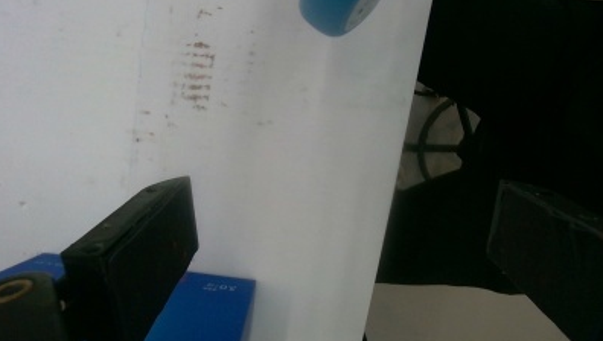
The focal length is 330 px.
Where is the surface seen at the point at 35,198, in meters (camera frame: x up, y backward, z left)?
(-0.033, -0.389, 0.310)

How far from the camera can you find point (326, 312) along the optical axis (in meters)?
0.427

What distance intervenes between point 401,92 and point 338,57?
88 mm

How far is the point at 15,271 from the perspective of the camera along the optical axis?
0.374 metres

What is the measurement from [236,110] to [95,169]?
18.1 cm

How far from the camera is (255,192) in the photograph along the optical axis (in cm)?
40.9

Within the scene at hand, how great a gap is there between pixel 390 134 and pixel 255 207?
0.191 metres

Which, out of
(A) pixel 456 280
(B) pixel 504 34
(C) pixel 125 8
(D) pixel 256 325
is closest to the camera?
(C) pixel 125 8

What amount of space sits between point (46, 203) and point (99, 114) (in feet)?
0.401

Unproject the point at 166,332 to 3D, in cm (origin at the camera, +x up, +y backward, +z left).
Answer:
(-14.7, -30.1, 12.2)

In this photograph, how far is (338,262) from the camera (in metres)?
0.421

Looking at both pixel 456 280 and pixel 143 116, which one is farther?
pixel 456 280

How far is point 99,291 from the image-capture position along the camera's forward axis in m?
0.061

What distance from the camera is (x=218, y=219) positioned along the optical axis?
40.9 cm

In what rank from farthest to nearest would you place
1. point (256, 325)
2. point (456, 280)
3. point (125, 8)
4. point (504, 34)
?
point (456, 280) → point (504, 34) → point (256, 325) → point (125, 8)

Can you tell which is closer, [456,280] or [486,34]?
[486,34]

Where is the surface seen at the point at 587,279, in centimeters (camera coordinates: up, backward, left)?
(-2.2, -6.5, -5.8)

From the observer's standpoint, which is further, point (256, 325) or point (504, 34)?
point (504, 34)

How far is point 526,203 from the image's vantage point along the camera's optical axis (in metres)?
0.082

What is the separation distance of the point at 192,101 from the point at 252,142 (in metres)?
0.085

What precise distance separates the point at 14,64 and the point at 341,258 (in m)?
0.440

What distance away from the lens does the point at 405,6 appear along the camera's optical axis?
15.70 inches

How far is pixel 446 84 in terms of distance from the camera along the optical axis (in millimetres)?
547
